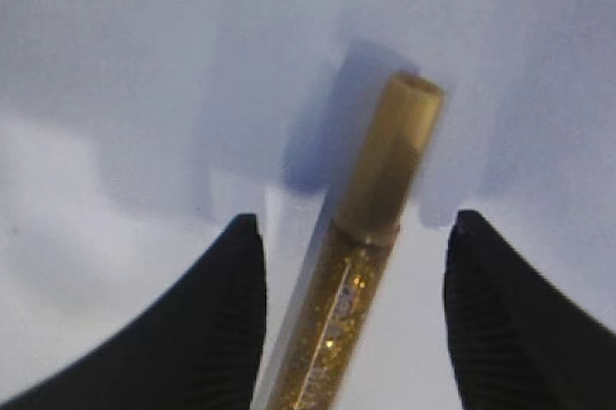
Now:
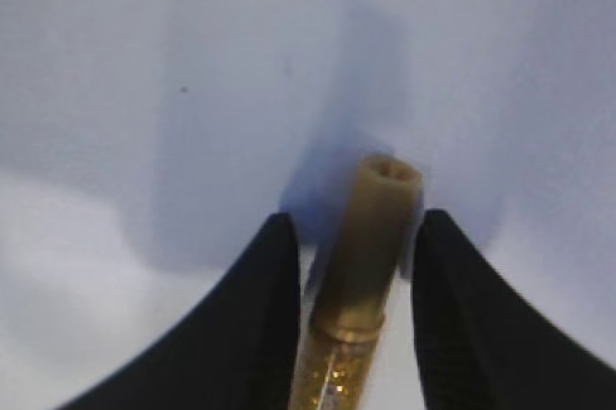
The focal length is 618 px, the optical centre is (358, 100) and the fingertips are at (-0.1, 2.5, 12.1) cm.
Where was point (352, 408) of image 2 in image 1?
[364, 310]
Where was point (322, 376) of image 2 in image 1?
[339, 277]
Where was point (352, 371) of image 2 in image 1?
[368, 276]
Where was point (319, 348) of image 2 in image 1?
[339, 248]
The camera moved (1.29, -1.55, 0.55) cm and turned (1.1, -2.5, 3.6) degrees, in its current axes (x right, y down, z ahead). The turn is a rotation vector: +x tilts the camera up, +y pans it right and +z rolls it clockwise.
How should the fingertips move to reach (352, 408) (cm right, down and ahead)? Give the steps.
Same point in image 1: (364, 310)
Lens distortion: small
With the camera's turn undone = (364, 310) rotated by (-1.1, 2.5, -3.6) degrees = (405, 322)
Disparity in y = 322 - 408 = -86 px
Pixels from centre = 322 - 100 = 222 px
Depth = (focal length * move down - pixels from centre * move ahead) / disparity = (618 * (-1.55) - 222 * 0.55) / (-86) = (-957.9 - 122.1) / (-86) = -1080 / (-86) = 12.6 cm
Right of the camera = (x - centre x) * depth / focal length = (352 - 358) * 12.6 / 618 = -0.1 cm
Down from the camera = (y - centre y) * depth / focal length = (408 - 100) * 12.6 / 618 = 6.3 cm
Offset = (right, down, depth) - fingertips = (-0.1, 6.3, 12.6) - (-0.1, 2.5, 12.1) = (0.0, 3.8, 0.5) cm
Between the fingers? no
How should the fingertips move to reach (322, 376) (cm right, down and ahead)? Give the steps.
Same point in image 1: (339, 277)
Lens distortion: small
With the camera's turn undone = (339, 277) rotated by (-1.1, 2.5, -3.6) degrees = (378, 290)
Disparity in y = 290 - 376 = -86 px
Pixels from centre = 290 - 100 = 190 px
Depth = (focal length * move down - pixels from centre * move ahead) / disparity = (618 * (-1.55) - 190 * 0.55) / (-86) = (-957.9 - 104.5) / (-86) = -1062.4 / (-86) = 12.4 cm
Right of the camera = (x - centre x) * depth / focal length = (322 - 358) * 12.4 / 618 = -0.7 cm
Down from the camera = (y - centre y) * depth / focal length = (376 - 100) * 12.4 / 618 = 5.5 cm
Offset = (right, down, depth) - fingertips = (-0.7, 5.5, 12.4) - (-0.1, 2.5, 12.1) = (-0.6, 3.0, 0.3) cm
Between the fingers? no
